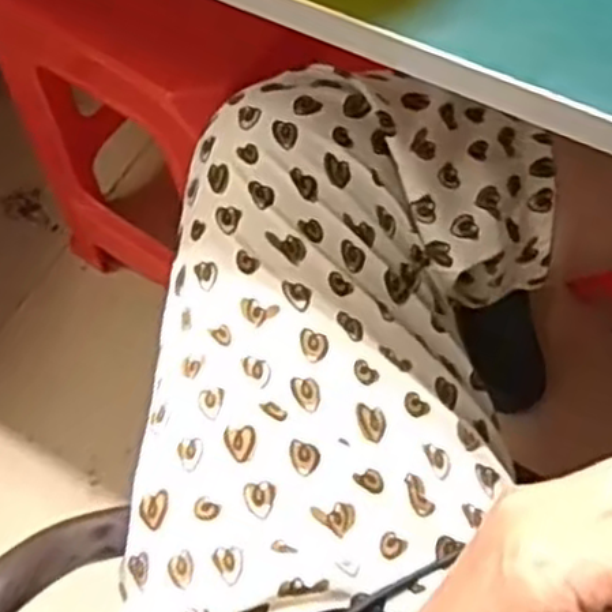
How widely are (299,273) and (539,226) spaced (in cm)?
16.8

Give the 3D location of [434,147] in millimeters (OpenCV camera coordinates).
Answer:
(76, -94, 515)

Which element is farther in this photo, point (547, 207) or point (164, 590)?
point (547, 207)

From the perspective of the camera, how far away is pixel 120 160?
114.9 centimetres

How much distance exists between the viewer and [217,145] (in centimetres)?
52.1

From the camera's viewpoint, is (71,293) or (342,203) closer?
(342,203)

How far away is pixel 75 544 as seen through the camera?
449 millimetres

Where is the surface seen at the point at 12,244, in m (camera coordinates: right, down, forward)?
(-0.367, -0.083, 1.162)

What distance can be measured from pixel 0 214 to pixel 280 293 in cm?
80.6

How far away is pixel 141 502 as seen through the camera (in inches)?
18.72

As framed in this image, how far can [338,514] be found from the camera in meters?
0.454

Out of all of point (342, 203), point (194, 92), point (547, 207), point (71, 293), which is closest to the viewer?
point (342, 203)

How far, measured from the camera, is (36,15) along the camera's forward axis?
2.360 ft

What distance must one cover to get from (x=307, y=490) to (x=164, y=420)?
0.285 feet

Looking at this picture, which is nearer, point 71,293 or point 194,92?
point 194,92

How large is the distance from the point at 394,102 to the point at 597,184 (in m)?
0.141

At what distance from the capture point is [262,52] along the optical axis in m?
0.618

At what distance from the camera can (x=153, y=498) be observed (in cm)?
47.3

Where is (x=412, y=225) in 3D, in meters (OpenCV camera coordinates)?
(0.062, -0.048, 0.520)

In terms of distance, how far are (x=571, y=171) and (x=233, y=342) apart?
238mm

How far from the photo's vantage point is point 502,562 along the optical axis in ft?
0.855

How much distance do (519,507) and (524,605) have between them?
0.029 meters

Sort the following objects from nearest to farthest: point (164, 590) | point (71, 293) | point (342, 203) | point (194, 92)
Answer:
point (164, 590)
point (342, 203)
point (194, 92)
point (71, 293)
